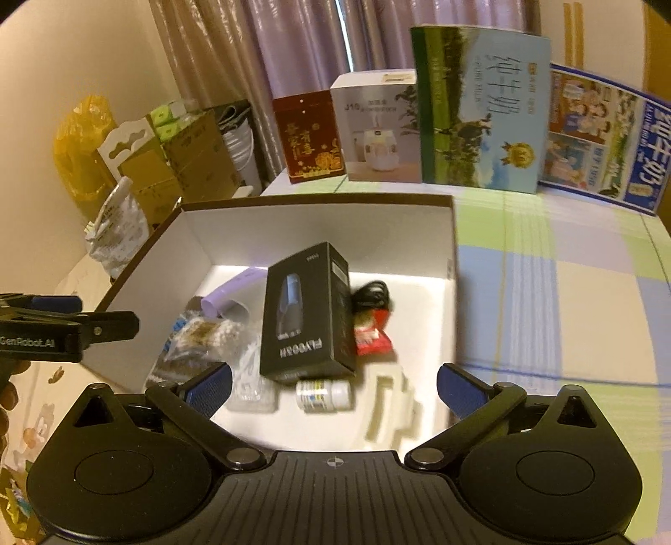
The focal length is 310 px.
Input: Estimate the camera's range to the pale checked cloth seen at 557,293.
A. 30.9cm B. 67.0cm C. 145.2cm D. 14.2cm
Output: A.
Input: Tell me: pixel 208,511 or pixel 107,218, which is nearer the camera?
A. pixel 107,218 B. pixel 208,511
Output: B.
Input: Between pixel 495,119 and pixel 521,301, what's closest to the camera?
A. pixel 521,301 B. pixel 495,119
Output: A.
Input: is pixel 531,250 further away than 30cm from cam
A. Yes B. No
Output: A.
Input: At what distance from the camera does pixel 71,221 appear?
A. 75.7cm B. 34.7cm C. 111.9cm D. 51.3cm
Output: C.
